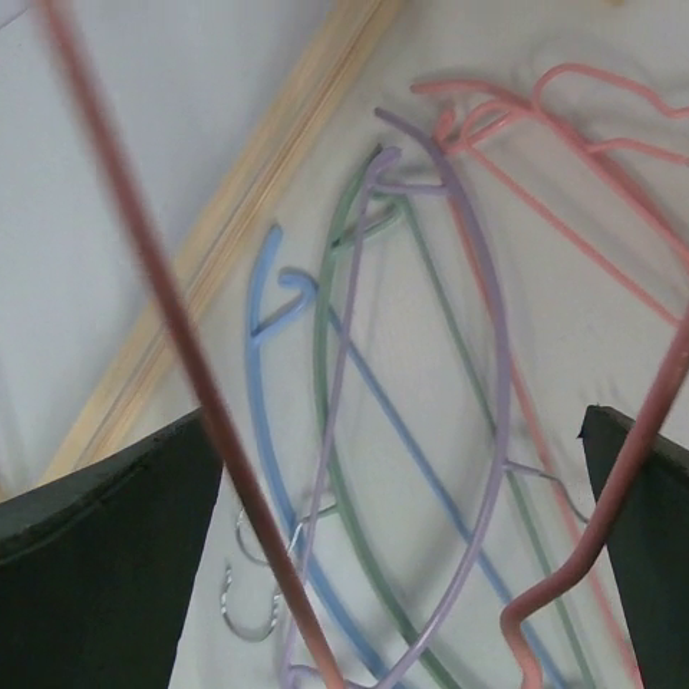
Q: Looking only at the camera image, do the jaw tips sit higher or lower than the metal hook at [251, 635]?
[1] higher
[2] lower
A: [1]
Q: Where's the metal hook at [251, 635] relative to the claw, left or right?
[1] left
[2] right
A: [1]
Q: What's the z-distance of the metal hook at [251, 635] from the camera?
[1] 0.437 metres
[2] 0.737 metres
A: [1]
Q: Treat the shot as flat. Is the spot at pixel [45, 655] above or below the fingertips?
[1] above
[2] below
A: [2]
